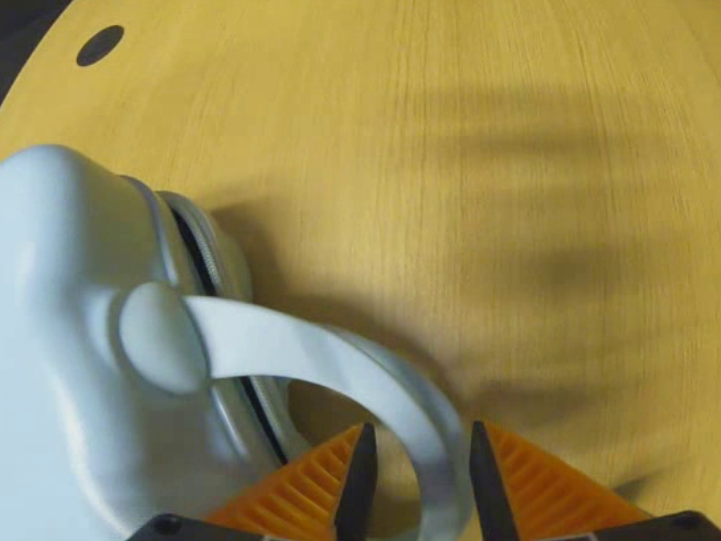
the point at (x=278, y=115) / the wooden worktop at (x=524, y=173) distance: 138 mm
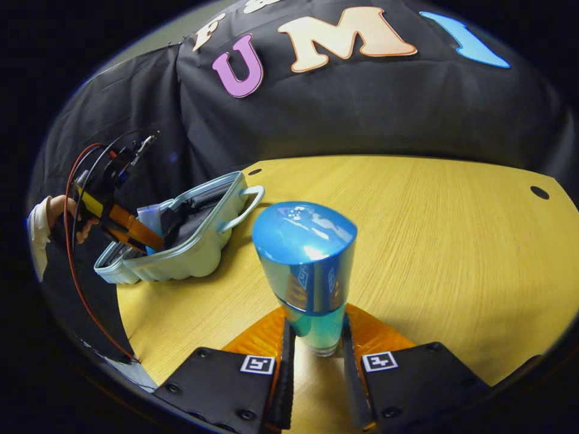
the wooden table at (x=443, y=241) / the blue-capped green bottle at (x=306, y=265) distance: 233 mm
